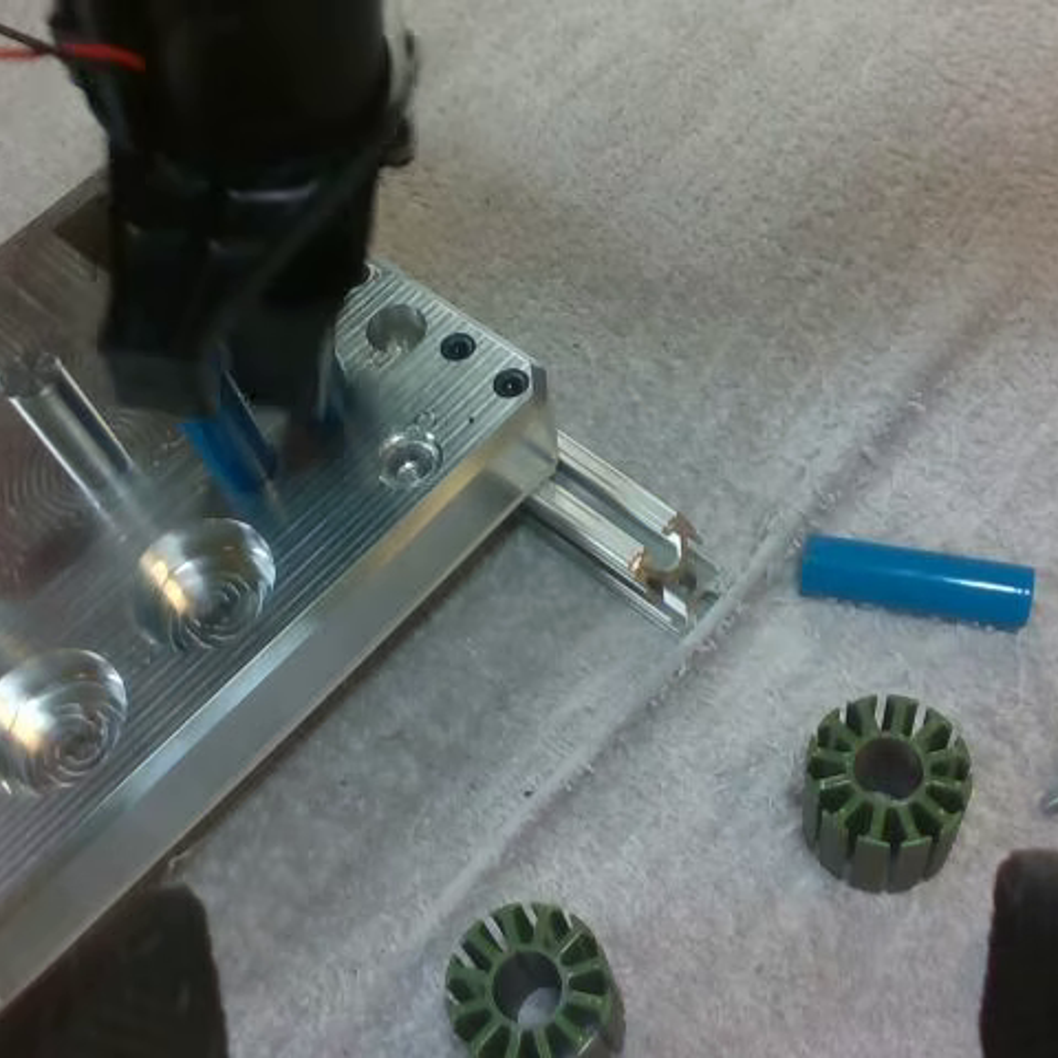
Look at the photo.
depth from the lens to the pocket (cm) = 36.8
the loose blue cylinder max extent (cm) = 6.4
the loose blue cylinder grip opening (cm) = 1.9
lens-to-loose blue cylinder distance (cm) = 38.8
